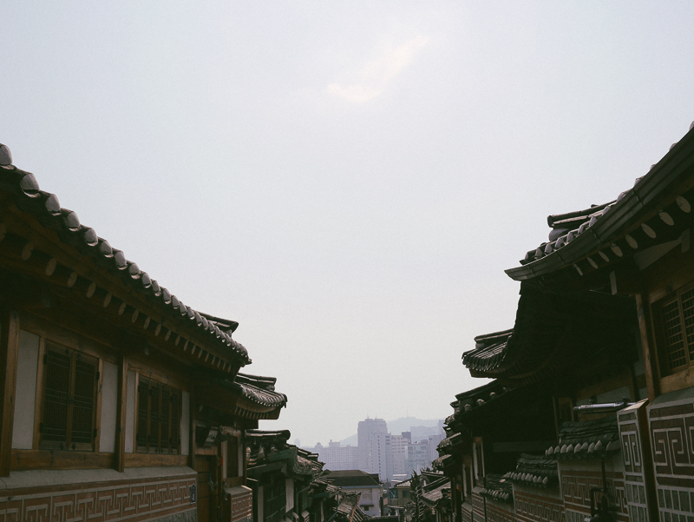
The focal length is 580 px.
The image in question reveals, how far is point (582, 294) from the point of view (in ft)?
25.3

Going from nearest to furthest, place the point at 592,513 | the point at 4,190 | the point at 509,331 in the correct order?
1. the point at 4,190
2. the point at 592,513
3. the point at 509,331

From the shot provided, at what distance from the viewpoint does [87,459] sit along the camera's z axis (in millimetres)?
7918

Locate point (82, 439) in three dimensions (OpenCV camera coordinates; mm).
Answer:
(-3592, 2430, 7930)

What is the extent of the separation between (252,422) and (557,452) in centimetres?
1059

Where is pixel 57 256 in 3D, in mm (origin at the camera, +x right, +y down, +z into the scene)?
(-2756, -41, 5555)

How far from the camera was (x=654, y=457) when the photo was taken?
623 cm

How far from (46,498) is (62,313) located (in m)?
2.16

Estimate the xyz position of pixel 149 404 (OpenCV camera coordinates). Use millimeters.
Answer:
(-3493, 2533, 10320)

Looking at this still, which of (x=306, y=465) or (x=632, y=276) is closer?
(x=632, y=276)

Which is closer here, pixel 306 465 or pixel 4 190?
pixel 4 190

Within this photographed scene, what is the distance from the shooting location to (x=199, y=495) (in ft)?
42.9

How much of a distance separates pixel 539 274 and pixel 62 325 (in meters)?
5.98

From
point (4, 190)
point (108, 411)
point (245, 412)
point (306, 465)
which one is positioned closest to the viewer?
point (4, 190)

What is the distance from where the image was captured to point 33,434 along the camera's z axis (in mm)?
6652

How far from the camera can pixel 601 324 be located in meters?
8.45

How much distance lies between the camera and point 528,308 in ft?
29.3

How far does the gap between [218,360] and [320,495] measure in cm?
2610

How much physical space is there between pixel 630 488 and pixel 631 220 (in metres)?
3.45

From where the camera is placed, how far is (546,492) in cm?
1011

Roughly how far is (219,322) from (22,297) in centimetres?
871

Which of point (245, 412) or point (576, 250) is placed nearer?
point (576, 250)

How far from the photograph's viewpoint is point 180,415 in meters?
12.0
